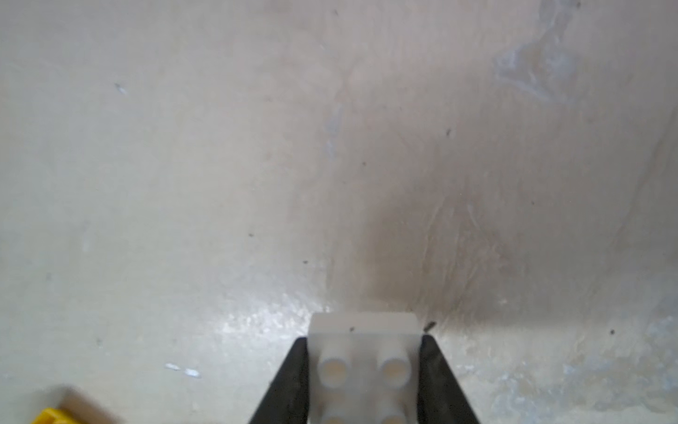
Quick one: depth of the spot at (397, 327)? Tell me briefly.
0.093 m, roughly.

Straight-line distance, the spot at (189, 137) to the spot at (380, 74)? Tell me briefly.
Straight line: 0.082 m.

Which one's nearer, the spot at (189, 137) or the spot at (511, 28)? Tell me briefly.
Should be the spot at (511, 28).

